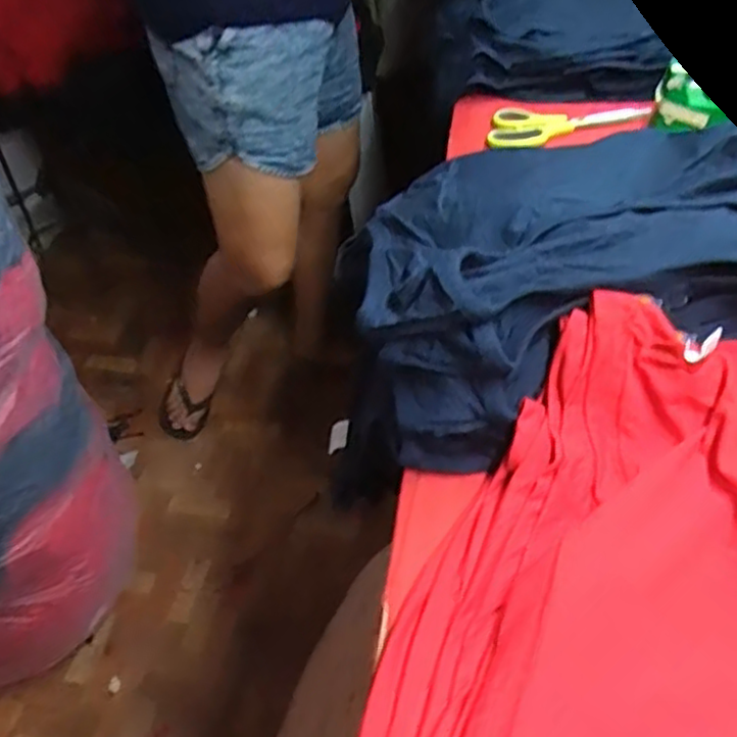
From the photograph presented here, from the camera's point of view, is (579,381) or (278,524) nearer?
(579,381)

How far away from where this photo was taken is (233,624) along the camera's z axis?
1.390 metres

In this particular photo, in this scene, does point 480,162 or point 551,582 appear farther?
point 480,162

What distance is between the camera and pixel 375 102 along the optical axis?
1.650m

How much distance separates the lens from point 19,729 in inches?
49.71

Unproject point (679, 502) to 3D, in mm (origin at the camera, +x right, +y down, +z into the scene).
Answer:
(187, 81, 438)

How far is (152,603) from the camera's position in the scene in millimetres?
1409

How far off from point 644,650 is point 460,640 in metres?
0.100

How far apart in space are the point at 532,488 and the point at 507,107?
56.2 centimetres

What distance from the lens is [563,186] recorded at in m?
0.643

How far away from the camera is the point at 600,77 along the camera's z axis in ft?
2.856

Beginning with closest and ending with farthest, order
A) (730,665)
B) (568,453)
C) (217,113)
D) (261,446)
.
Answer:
(730,665) → (568,453) → (217,113) → (261,446)

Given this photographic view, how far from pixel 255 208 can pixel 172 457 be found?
2.302 ft

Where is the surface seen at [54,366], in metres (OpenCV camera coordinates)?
(-0.451, -0.002, 1.050)

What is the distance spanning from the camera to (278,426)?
65.10 inches

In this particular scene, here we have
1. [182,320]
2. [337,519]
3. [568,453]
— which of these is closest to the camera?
[568,453]

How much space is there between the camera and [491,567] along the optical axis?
446 mm

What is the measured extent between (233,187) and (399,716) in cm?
95.8

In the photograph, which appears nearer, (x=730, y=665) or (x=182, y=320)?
(x=730, y=665)

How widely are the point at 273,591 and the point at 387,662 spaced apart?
3.438 feet

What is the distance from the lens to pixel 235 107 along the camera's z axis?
1074 millimetres

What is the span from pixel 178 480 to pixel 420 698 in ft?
4.170

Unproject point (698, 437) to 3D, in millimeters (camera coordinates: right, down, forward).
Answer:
(211, 44, 466)
